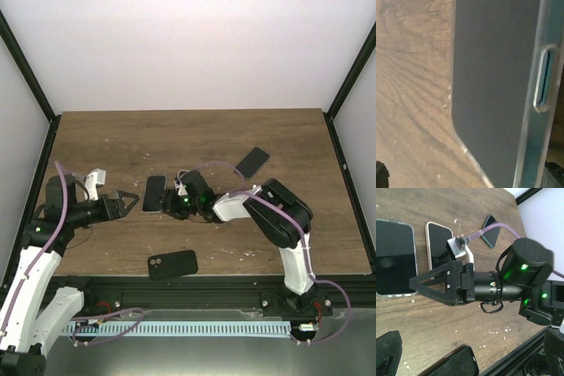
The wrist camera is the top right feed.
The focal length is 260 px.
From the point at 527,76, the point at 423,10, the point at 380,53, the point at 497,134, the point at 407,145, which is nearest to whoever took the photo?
the point at 527,76

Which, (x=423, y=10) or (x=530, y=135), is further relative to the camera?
(x=423, y=10)

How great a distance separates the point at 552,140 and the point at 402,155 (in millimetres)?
214

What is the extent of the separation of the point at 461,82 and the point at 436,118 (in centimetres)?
7.0

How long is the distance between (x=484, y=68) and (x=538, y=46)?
0.035 meters

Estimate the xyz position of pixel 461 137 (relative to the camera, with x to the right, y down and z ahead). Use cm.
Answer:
(-0.5, 2.4, 14.1)

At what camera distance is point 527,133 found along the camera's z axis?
0.088 meters

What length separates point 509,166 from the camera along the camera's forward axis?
98mm

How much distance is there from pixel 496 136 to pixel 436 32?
0.097 metres

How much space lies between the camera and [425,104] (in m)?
0.207

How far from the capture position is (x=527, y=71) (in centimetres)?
8.2

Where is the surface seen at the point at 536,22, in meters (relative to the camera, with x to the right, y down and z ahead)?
(0.019, -0.021, 0.075)

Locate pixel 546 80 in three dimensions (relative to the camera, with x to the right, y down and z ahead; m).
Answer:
(0.024, -0.004, 0.080)

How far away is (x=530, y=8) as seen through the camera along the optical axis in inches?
3.01

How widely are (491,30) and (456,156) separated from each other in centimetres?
10.3

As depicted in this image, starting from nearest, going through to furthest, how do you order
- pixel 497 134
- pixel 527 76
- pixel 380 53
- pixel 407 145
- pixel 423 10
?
pixel 527 76
pixel 497 134
pixel 423 10
pixel 407 145
pixel 380 53

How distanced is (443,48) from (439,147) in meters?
0.078

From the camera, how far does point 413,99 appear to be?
8.97 inches

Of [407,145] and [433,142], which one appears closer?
[433,142]

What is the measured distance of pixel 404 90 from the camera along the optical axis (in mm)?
245

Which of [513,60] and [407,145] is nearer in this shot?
[513,60]

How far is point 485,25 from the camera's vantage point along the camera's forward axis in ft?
0.339

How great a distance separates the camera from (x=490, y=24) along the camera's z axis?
9.9cm
